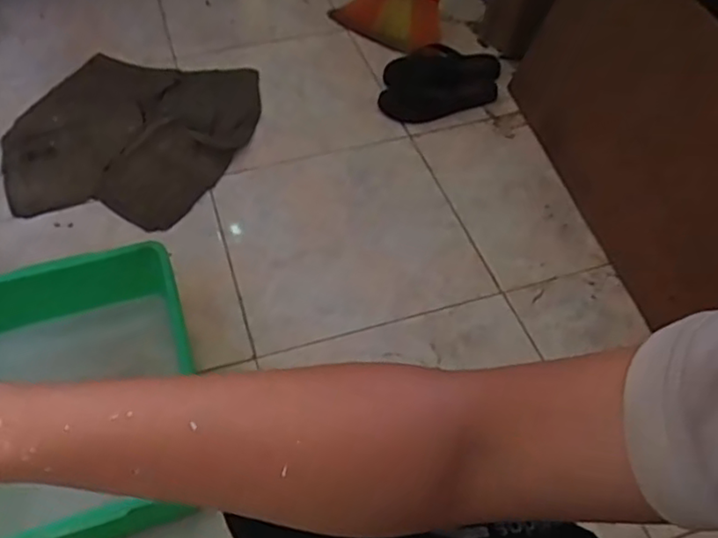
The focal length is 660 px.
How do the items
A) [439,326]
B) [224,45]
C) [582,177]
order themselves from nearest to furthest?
[439,326]
[582,177]
[224,45]

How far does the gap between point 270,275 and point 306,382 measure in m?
0.730

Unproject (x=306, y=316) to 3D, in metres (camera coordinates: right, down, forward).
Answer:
(-0.081, 0.074, 1.008)

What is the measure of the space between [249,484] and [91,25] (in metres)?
1.612

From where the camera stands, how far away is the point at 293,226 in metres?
1.119

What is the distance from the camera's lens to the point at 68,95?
52.95 inches

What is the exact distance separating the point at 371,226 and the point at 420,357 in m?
0.262

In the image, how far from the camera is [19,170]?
120.1 cm

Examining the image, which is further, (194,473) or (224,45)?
(224,45)

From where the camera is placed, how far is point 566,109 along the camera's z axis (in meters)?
1.214

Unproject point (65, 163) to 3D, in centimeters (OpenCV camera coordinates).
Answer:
(-54.0, -19.3, 118.0)

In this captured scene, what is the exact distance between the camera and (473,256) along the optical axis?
110.4 centimetres

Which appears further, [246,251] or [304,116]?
[304,116]

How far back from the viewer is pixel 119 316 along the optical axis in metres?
0.968

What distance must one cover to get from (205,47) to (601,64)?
86.2 cm

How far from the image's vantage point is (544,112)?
1.278 meters

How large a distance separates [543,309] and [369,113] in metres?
0.554

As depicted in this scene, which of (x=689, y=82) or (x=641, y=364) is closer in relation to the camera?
(x=641, y=364)

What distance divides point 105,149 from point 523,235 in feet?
2.577

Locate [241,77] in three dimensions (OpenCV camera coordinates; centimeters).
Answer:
(-25.0, -40.8, 137.8)

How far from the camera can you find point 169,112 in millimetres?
1323

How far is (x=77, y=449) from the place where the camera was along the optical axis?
0.926ft

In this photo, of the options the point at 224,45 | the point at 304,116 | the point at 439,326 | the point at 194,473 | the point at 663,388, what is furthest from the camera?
the point at 224,45
